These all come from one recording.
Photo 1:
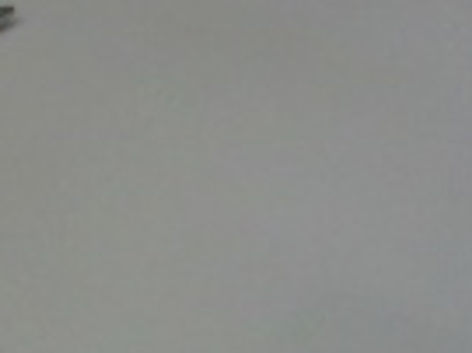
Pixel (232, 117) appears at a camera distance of 27.5 cm.
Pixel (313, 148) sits 25.6 cm from the camera.
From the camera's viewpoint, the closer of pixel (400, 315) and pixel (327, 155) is pixel (400, 315).
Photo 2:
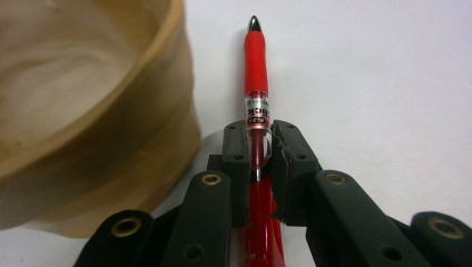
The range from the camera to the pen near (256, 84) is 10.2 cm.
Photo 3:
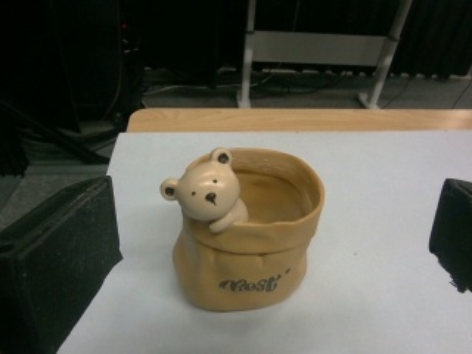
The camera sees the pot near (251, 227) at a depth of 15.2 cm.
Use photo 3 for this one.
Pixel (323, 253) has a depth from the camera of 24.1 cm.
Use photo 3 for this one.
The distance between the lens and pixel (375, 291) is 21.8 cm.
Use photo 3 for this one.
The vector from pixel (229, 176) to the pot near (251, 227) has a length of 2.8 cm.
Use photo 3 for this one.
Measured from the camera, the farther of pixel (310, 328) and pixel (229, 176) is pixel (310, 328).
